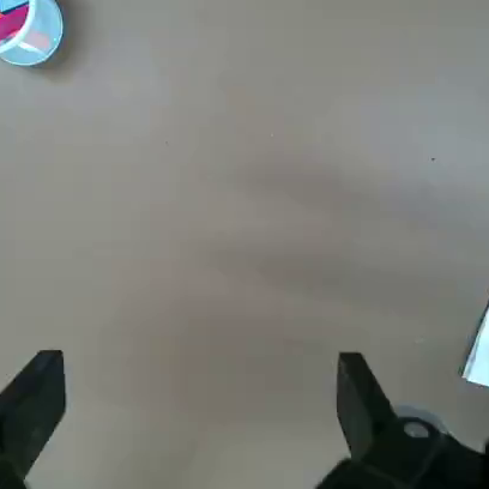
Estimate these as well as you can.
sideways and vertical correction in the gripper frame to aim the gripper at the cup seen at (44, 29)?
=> Move 16.6 centimetres to the left and 18.0 centimetres up.
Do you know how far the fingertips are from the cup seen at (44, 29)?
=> Distance is 38.2 centimetres.
